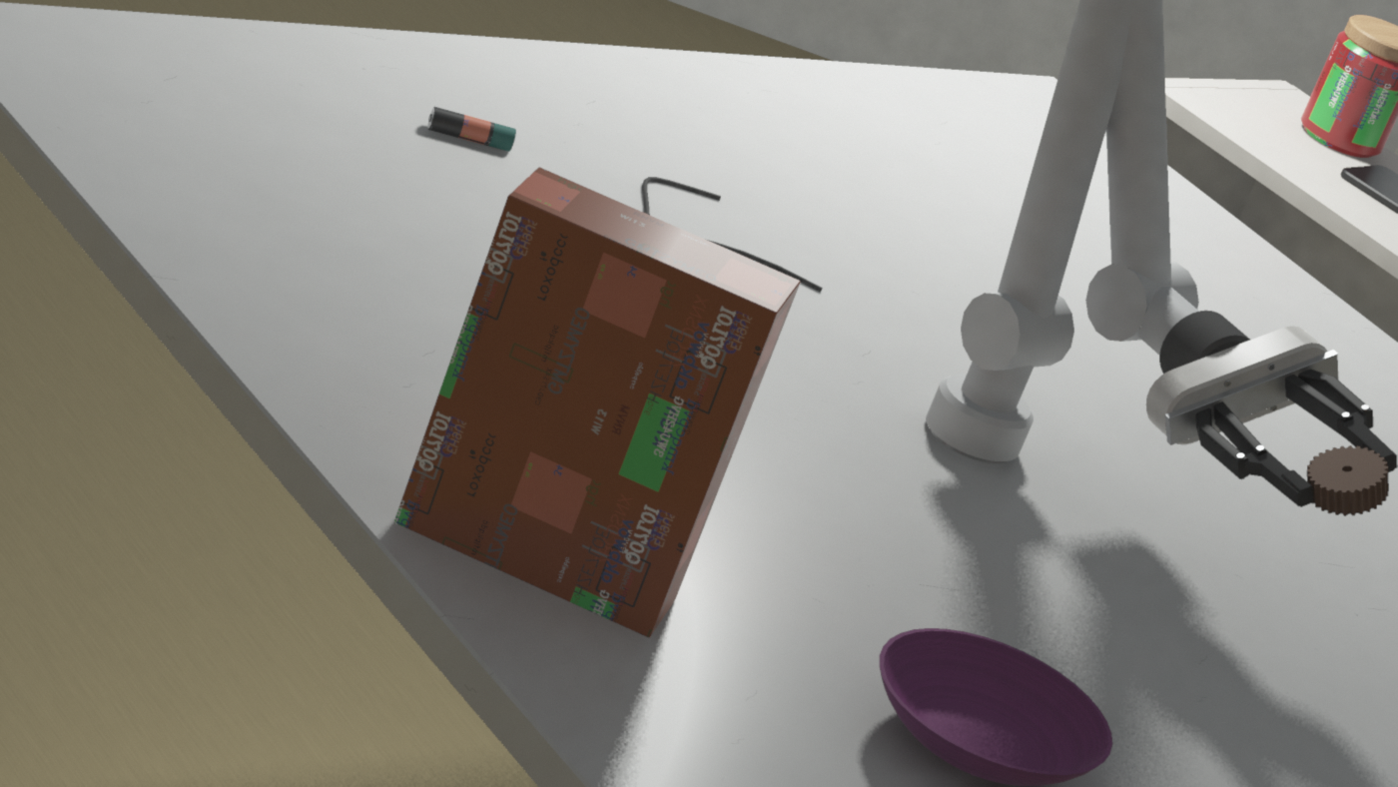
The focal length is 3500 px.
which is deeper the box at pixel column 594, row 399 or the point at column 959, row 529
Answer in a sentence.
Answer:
The point at column 959, row 529, it's more distant.
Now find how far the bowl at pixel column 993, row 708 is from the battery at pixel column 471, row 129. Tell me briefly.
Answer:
73 cm or so.
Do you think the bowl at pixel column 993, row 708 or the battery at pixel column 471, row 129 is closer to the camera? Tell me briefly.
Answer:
the bowl
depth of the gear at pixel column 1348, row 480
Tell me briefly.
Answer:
About 225 cm from the camera.
